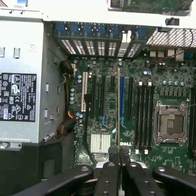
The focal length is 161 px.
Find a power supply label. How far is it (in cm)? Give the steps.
Position in the image: (16, 97)
Edges: (16, 120), (17, 73)
Size in the image = sqrt((17 - 16)^2 + (120 - 73)^2) = 47 px
Real size: about 6.3 cm
Distance = focal length * real size / size in the image = 161 * 6.3 / 47 = 21.6 cm
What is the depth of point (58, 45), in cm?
28.4
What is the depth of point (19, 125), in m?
0.213
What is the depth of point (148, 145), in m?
0.360
